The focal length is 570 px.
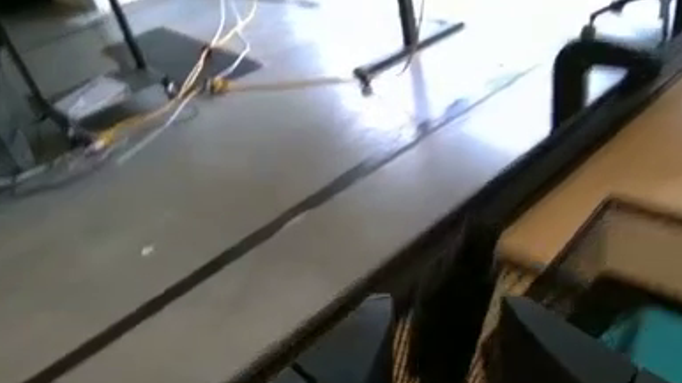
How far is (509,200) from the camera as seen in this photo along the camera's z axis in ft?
0.995

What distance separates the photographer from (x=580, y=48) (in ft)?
1.372

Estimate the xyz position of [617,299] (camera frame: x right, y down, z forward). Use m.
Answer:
(0.122, 0.047, 0.239)

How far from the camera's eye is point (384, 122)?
231.0 centimetres

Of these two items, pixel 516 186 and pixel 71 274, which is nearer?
pixel 516 186

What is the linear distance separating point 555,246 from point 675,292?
0.225 ft

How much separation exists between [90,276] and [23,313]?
0.208 meters

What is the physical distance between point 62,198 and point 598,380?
8.310ft

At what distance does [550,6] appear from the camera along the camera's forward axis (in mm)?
3000

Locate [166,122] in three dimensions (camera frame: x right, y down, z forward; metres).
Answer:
(-0.794, -0.314, 2.750)

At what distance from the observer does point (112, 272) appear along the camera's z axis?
1.851 metres

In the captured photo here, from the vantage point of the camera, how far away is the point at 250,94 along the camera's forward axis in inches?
111.85

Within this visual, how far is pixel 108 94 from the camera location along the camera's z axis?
286.4 cm

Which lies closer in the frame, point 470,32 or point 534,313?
point 534,313

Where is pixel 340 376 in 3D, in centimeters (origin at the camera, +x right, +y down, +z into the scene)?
(0.0, 2.3, 7.0)

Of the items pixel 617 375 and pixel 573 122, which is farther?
pixel 573 122

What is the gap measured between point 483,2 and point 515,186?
3.220 m

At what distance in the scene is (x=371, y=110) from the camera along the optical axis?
242.6cm

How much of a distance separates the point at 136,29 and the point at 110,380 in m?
3.030

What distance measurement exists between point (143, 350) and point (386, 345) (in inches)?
62.34

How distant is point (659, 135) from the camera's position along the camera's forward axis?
355 mm

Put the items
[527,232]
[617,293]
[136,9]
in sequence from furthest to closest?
[136,9]
[527,232]
[617,293]

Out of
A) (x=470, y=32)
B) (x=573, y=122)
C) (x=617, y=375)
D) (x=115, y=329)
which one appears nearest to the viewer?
(x=617, y=375)
